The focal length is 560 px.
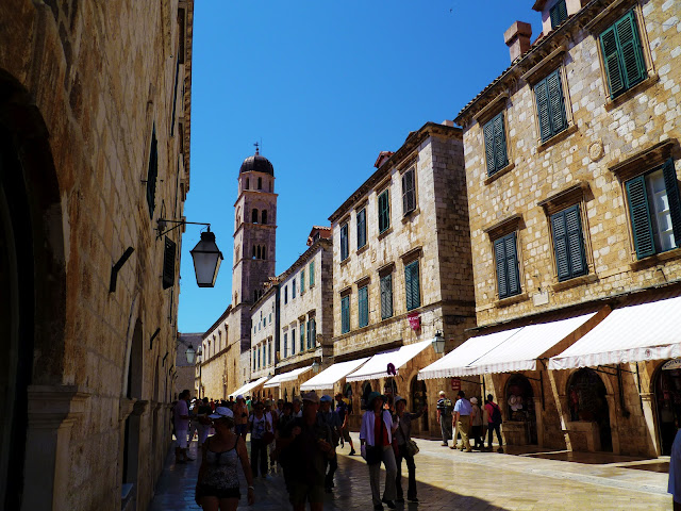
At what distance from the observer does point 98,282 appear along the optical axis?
3.67 meters

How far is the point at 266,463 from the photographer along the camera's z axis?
38.9 feet

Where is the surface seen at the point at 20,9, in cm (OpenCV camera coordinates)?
(-117, -90, 203)

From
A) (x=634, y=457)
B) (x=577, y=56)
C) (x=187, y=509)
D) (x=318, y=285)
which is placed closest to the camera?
(x=187, y=509)

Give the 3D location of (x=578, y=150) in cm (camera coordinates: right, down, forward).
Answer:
(567, -250, 1328)

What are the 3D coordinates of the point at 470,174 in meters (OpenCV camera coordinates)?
(4.11, -2.56, 17.55)

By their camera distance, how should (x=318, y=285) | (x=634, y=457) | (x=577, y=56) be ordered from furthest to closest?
(x=318, y=285) > (x=577, y=56) > (x=634, y=457)

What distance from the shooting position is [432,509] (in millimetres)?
7559

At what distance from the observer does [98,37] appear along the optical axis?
10.9 ft

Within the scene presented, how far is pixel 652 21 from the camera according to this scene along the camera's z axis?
11570 mm

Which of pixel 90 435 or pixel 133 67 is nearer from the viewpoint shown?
pixel 90 435

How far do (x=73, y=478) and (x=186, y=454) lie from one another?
13416mm

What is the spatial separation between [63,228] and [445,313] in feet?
53.2

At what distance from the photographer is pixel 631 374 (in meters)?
11.5

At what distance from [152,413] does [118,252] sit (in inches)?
238

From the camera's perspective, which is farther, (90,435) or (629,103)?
(629,103)

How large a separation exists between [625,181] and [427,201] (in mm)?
8035

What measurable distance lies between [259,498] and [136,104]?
6.64 meters

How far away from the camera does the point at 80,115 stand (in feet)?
9.57

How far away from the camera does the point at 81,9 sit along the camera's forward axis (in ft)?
9.33

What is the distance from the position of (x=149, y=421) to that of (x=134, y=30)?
5.99 meters

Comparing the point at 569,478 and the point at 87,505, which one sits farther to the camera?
the point at 569,478

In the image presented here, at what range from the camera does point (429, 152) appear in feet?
63.9
